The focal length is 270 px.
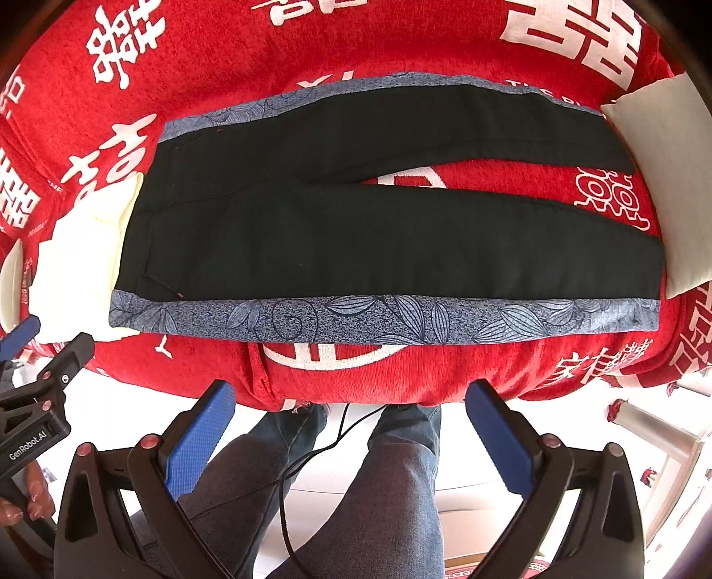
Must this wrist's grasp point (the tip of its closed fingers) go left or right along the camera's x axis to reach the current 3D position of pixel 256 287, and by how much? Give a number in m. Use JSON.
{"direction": "left", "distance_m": 0.102}

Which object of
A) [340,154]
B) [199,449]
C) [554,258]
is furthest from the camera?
[340,154]

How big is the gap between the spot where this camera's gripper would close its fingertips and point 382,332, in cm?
14.2

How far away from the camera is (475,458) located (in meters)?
0.78

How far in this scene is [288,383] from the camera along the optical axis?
33.4cm

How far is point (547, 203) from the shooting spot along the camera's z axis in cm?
24.6

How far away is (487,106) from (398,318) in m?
0.31

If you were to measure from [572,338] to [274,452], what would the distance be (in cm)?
49.4

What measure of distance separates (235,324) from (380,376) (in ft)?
0.57

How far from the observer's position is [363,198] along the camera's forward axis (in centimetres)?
27.1

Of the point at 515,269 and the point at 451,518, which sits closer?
the point at 515,269

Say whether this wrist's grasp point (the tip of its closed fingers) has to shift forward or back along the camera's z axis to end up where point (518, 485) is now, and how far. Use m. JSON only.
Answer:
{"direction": "back", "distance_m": 0.070}

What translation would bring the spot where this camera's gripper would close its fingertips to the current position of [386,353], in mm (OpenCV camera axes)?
(39, 16, 160)

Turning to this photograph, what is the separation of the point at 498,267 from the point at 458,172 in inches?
4.62

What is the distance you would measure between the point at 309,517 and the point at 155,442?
3.739 feet

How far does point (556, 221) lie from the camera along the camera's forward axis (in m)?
0.24

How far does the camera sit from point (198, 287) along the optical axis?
0.30 meters

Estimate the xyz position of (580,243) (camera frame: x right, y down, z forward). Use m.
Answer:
(0.276, -0.072, 0.236)

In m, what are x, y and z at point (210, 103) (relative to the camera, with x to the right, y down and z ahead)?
(-0.252, -0.363, 0.348)

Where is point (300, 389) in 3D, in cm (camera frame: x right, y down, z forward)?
(-6.3, 11.0, 33.6)

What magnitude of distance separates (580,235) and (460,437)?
0.76 metres

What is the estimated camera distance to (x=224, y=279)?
0.961 ft

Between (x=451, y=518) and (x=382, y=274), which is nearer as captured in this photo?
(x=382, y=274)

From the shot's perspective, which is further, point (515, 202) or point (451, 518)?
point (451, 518)

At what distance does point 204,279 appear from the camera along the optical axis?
0.30 meters

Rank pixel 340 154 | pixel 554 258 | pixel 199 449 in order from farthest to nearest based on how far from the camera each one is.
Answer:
pixel 340 154, pixel 554 258, pixel 199 449

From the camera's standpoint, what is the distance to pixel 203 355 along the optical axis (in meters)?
0.33
